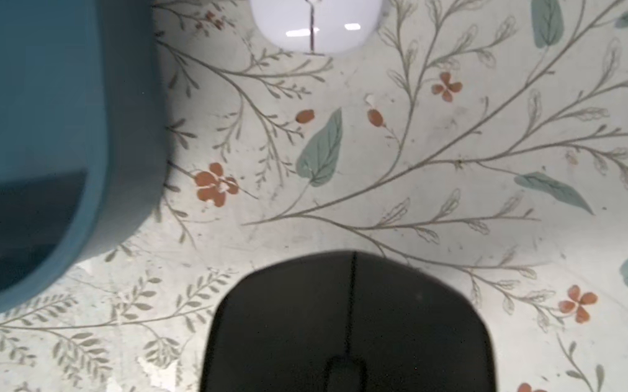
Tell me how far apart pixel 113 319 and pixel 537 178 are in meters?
0.20

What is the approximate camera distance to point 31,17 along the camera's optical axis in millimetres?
200

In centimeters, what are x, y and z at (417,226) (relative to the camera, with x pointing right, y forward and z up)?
(4.6, 18.3, -1.2)

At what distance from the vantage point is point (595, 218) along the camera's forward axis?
17.2 cm

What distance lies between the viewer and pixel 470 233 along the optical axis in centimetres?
17.9

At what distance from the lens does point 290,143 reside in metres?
0.19

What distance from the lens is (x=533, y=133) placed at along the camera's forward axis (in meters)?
0.17

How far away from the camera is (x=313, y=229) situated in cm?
18.9

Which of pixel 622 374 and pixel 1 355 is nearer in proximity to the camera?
pixel 622 374

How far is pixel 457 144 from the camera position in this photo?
180 mm

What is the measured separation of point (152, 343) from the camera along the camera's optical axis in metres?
0.20

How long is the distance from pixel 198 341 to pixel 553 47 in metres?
0.20

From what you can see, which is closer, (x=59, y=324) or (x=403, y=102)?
(x=403, y=102)

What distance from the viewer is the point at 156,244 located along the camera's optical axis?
19.8cm

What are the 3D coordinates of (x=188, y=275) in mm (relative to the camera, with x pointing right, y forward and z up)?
(-57, 197, -34)

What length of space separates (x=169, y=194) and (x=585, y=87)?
7.48 inches

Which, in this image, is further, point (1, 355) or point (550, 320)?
point (1, 355)

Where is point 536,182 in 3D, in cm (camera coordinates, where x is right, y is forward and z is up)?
(9.8, 17.5, 0.5)

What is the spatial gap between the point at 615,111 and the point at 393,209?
0.340ft

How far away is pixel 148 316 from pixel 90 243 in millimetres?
71

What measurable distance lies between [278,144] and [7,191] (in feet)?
0.41
